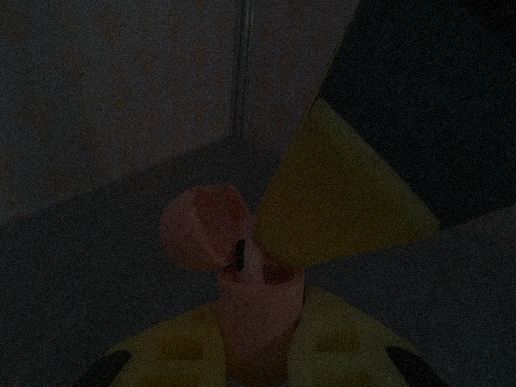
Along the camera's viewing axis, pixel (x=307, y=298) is 83 millimetres out.
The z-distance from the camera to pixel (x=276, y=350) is 71 millimetres.
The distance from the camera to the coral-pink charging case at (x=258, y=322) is 69 millimetres.
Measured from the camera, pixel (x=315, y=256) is 71 millimetres away.
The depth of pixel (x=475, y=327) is 423 millimetres.
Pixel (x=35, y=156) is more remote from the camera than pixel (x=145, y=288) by 95 millimetres.
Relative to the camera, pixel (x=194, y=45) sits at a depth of 696 millimetres.
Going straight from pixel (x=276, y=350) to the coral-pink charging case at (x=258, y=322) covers 9 millimetres.
